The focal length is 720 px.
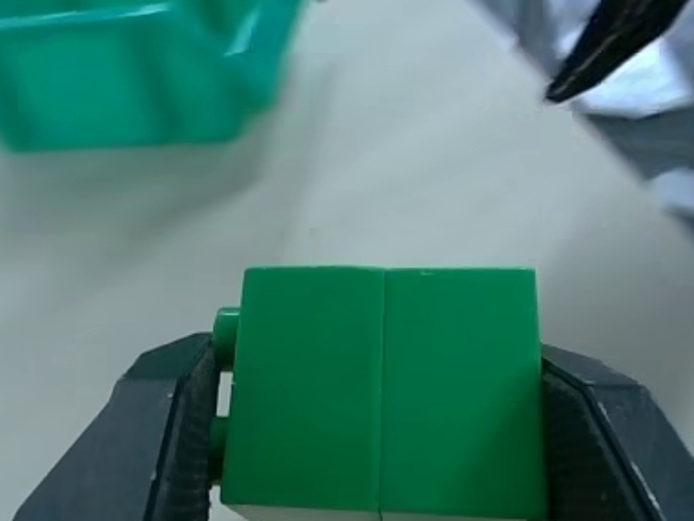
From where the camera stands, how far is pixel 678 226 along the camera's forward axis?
0.292m

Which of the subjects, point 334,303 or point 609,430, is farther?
point 334,303

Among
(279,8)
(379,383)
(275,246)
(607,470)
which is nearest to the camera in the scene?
(607,470)

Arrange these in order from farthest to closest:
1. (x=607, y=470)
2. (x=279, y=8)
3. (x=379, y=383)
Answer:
(x=279, y=8)
(x=379, y=383)
(x=607, y=470)

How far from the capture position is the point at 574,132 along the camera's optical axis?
0.356 meters

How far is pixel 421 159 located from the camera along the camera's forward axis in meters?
0.354

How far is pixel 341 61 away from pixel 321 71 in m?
0.016

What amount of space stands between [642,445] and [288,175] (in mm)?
301

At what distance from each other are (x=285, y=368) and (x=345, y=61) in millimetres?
371

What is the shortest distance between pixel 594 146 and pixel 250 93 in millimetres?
170

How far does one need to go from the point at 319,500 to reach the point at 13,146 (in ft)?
1.285

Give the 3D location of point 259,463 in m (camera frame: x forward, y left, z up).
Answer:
(0.088, 0.011, -0.026)

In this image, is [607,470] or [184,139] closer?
[607,470]

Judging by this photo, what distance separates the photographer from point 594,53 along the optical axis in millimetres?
250

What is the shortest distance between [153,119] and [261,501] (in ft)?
1.087

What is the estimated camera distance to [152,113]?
0.384 metres

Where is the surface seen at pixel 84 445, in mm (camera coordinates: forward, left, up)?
(67, 25, -18)

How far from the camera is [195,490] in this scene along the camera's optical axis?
0.078 metres

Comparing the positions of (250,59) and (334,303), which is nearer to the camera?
(334,303)

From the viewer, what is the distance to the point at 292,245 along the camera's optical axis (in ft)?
1.043

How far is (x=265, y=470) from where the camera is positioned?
88 millimetres

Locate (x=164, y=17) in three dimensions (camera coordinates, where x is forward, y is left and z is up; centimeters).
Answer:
(34.1, 8.6, 11.4)

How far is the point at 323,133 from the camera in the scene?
0.384m
